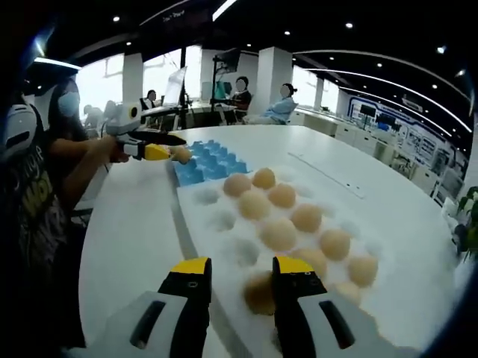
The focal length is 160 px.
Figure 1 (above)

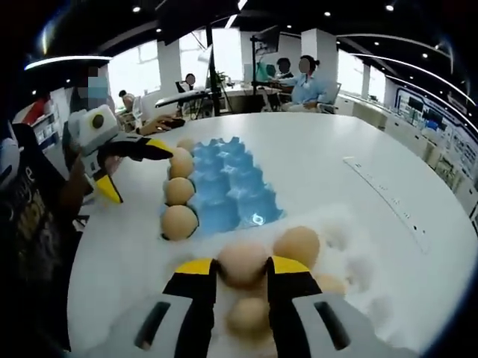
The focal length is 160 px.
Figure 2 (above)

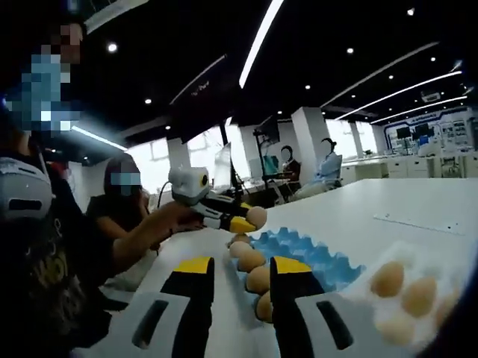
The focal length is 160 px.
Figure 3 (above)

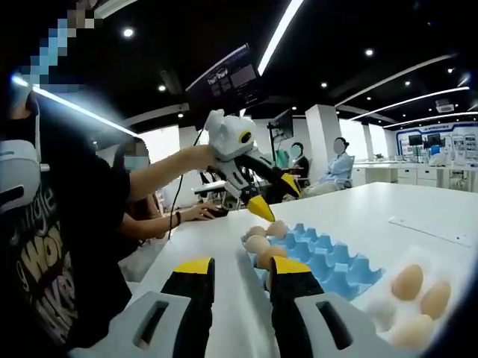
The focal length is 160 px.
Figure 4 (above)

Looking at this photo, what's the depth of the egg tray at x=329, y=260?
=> around 18.0 centimetres
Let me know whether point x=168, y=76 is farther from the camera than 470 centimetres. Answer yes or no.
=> no
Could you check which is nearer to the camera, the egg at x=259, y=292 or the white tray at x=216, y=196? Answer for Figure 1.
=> the egg
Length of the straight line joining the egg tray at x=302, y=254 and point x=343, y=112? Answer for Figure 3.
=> around 652.3 centimetres
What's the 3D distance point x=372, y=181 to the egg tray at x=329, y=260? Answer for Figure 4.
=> around 315.5 centimetres
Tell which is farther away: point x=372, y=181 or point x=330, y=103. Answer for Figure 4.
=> point x=330, y=103
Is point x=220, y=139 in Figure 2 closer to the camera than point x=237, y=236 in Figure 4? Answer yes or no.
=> yes
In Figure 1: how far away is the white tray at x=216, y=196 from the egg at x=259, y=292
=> around 15.3 centimetres
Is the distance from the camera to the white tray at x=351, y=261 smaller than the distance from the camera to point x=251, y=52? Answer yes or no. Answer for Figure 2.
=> yes
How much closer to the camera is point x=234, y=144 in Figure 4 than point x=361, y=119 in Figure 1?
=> 393.0 centimetres
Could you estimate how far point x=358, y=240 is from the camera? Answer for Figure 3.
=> around 24.0 centimetres
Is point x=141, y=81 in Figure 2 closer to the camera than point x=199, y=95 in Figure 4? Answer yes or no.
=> no
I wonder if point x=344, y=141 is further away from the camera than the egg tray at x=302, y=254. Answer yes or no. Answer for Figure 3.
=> yes
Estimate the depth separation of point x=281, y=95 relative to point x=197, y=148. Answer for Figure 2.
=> around 174.8 centimetres
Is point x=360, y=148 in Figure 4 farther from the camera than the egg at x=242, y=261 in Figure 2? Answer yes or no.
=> yes
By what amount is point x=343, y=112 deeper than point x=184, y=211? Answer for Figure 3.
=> around 437.0 centimetres
